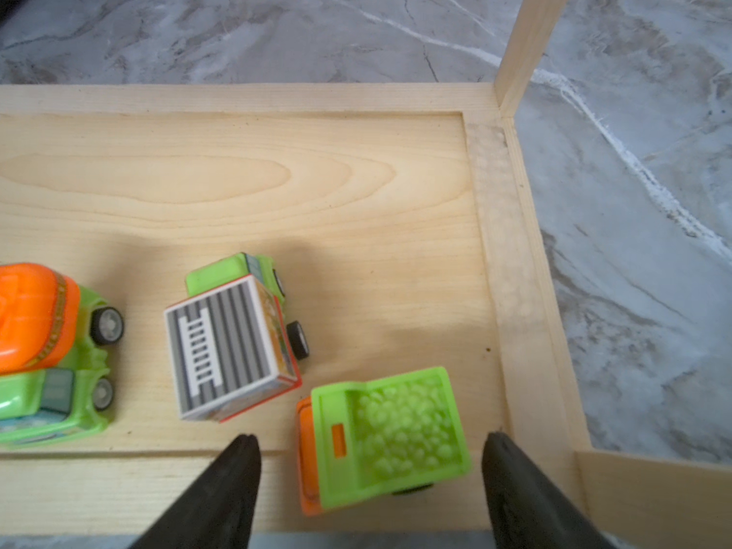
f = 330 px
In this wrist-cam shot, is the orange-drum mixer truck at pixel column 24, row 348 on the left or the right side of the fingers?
Left
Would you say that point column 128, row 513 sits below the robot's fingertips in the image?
Yes
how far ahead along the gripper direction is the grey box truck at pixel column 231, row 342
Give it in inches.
About 0.4 inches
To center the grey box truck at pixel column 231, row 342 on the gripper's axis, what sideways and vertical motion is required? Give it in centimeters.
Left by 4.0 centimeters, then up by 2.9 centimeters
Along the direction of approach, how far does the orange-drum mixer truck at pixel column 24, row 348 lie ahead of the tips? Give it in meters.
About 0.007 meters
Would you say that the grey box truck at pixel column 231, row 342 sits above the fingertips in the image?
Yes
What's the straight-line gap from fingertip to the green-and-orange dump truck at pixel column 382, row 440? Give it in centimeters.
About 0.4 centimeters
